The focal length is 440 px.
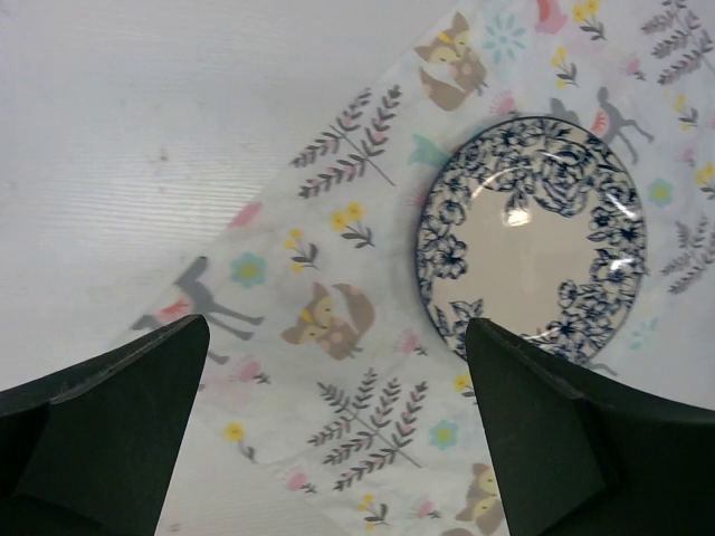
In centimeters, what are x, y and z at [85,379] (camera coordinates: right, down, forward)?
(-5.5, 2.1, 8.9)

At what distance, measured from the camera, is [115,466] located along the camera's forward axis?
9.3 cm

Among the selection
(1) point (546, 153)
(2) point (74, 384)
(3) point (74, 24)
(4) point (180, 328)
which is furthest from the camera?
(1) point (546, 153)

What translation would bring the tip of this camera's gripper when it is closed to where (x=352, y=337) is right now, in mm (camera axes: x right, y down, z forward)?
(5, 33, 195)

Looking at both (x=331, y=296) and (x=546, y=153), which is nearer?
(x=331, y=296)

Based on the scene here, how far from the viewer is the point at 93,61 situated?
0.939ft

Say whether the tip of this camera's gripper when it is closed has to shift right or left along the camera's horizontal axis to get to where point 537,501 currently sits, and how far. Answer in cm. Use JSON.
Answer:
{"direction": "right", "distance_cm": 4.5}

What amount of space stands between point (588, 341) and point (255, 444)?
0.982 feet

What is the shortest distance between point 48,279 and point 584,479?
32.9 centimetres

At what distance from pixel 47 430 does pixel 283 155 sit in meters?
0.273

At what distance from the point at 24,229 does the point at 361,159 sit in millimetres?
236

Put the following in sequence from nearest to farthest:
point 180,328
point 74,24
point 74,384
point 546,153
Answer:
point 74,384 < point 180,328 < point 74,24 < point 546,153

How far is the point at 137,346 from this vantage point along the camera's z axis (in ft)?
0.362

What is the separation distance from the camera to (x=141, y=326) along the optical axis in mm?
307

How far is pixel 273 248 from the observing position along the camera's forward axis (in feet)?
1.064

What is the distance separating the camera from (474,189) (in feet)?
1.165

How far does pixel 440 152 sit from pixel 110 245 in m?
0.254

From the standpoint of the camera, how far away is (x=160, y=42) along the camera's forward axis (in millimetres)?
295

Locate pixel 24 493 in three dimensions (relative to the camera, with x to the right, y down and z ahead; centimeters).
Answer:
(-5.2, 3.4, 6.8)

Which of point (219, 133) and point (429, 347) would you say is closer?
point (219, 133)

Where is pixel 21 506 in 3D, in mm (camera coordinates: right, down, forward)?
(-53, 37, 69)

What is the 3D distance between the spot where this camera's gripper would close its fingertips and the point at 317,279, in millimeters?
186

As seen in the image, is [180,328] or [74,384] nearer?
[74,384]

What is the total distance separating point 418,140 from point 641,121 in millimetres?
219

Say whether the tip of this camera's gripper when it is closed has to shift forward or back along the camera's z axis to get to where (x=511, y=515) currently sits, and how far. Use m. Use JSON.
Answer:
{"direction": "back", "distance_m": 0.041}

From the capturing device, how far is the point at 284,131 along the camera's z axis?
31.9cm

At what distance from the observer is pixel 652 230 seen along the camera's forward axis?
0.405 meters
